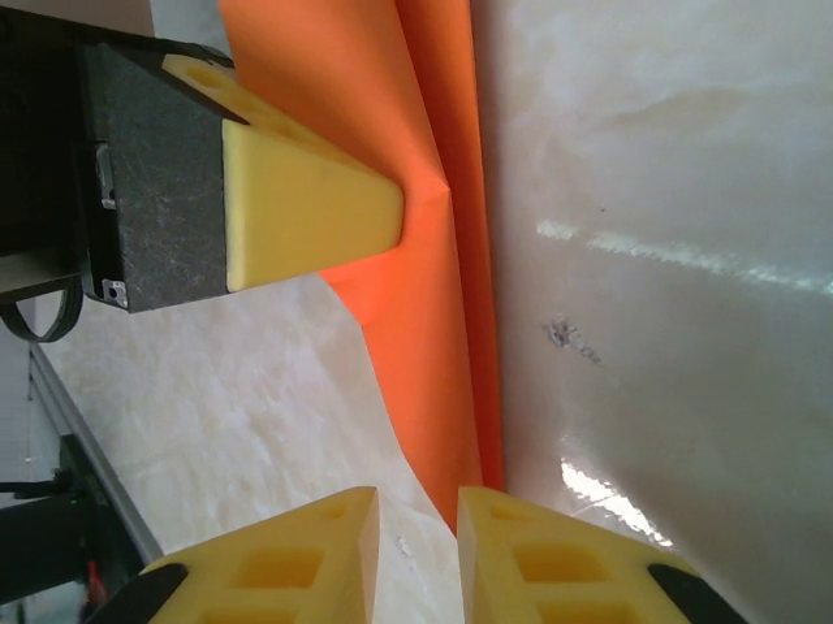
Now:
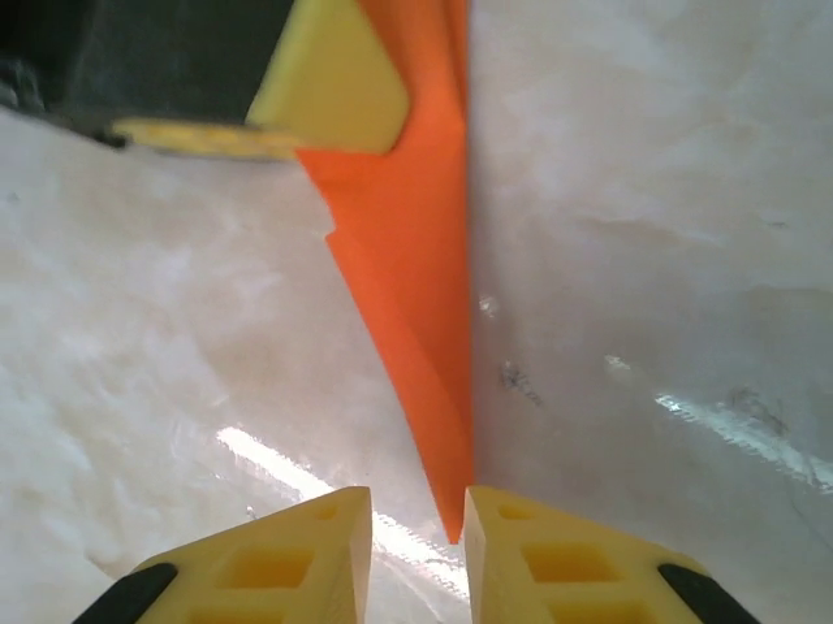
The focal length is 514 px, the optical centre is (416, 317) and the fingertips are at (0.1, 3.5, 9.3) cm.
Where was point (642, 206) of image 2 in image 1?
[677, 73]
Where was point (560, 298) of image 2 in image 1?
[597, 224]
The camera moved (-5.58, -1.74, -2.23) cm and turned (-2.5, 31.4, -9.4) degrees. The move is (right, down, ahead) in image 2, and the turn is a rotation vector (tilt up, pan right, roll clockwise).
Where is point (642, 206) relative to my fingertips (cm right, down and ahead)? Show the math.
Match in image 1: (677, 73)
Lens distortion: small
Corrected for the turn = (677, 73) rotated by (2.5, -31.4, 9.4) degrees = (412, 96)
Shift in x = 412 - 642 = -230 px
Pixels from centre = 412 - 416 = -4 px
Depth = (focal length * move right - pixels from centre * move ahead) / shift = (514 * (-5.58) - (-4) * (-2.23)) / (-230) = (-2868.12 - 8.92) / (-230) = -2877.04 / (-230) = 12.5 cm
Right of the camera = (x - centre x) * depth / focal length = (642 - 416) * 12.5 / 514 = 5.5 cm
Down from the camera = (y - centre y) * depth / focal length = (206 - 317) * 12.5 / 514 = -2.7 cm
Offset = (right, down, depth) - fingertips = (5.5, -2.7, 12.5) - (0.1, 3.5, 9.3) = (5.4, -6.2, 3.2) cm
Is that point where the fingertips would close? no
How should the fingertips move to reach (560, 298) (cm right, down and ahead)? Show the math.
Match in image 1: (597, 224)
Lens distortion: small
Corrected for the turn = (597, 224) rotated by (2.5, -31.4, 9.4) degrees = (322, 212)
Shift in x = 322 - 560 = -238 px
Pixels from centre = 322 - 416 = -94 px
Depth = (focal length * move right - pixels from centre * move ahead) / shift = (514 * (-5.58) - (-94) * (-2.23)) / (-238) = (-2868.12 - 209.62) / (-238) = -3077.74 / (-238) = 12.9 cm
Right of the camera = (x - centre x) * depth / focal length = (560 - 416) * 12.9 / 514 = 3.6 cm
Down from the camera = (y - centre y) * depth / focal length = (298 - 317) * 12.9 / 514 = -0.5 cm
Offset = (right, down, depth) - fingertips = (3.6, -0.5, 12.9) - (0.1, 3.5, 9.3) = (3.5, -4.0, 3.6) cm
Is that point where the fingertips would close? no
